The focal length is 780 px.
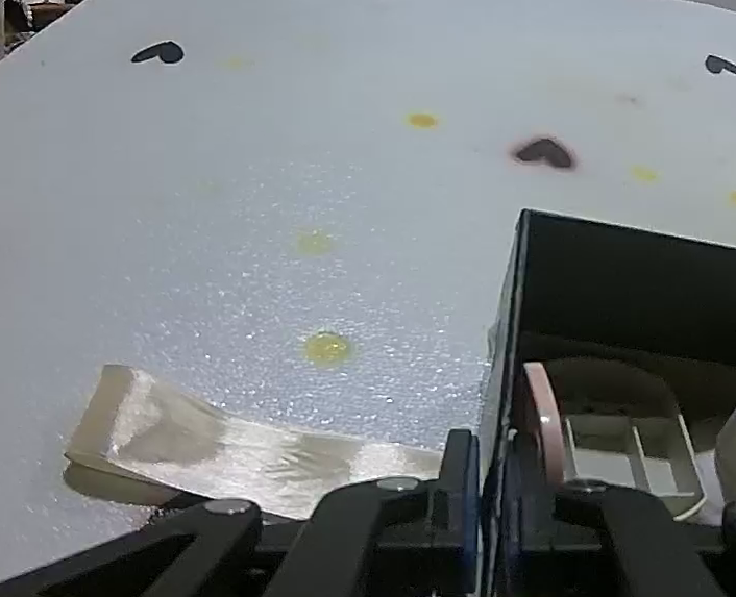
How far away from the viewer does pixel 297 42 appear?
435mm

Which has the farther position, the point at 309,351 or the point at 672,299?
the point at 309,351

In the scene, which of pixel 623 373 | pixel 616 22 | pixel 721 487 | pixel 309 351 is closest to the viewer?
pixel 721 487

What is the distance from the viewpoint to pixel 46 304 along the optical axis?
0.270 metres

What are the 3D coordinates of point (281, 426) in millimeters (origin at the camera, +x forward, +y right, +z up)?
(238, -27, -39)

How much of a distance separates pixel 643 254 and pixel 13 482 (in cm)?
19.8

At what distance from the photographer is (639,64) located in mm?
451

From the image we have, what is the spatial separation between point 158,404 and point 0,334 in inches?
3.03

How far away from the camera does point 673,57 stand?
46.3cm

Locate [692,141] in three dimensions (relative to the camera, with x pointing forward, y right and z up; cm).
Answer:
(38.7, 17.3, 8.5)

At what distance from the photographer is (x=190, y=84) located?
0.391 metres

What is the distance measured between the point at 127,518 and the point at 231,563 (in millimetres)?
128

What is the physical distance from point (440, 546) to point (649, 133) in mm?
340

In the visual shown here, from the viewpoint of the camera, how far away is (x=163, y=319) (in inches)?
10.57

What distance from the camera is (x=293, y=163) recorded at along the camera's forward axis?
1.127 ft

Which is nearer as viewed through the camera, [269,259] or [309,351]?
[309,351]

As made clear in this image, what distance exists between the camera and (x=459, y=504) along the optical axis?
11.1 centimetres

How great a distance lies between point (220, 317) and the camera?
0.271 metres

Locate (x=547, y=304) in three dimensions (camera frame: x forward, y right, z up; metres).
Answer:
(0.227, 0.053, -0.002)

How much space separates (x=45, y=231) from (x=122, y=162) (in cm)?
5.5

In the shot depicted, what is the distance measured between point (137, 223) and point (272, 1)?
0.238 meters

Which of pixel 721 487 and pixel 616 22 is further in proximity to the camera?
pixel 616 22

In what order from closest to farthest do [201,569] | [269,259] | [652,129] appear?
1. [201,569]
2. [269,259]
3. [652,129]
